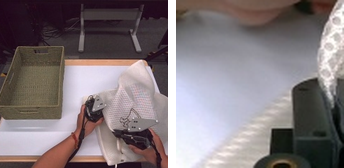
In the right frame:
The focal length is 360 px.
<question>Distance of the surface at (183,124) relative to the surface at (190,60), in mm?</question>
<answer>approximately 46mm</answer>
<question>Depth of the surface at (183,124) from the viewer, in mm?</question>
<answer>approximately 214mm</answer>
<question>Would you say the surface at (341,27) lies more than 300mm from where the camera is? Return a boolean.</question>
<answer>false</answer>
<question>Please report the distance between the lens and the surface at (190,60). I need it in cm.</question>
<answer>approximately 23.9cm</answer>
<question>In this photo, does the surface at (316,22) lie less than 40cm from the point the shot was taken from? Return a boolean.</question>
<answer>true</answer>
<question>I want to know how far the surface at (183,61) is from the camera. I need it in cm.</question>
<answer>approximately 23.9cm</answer>
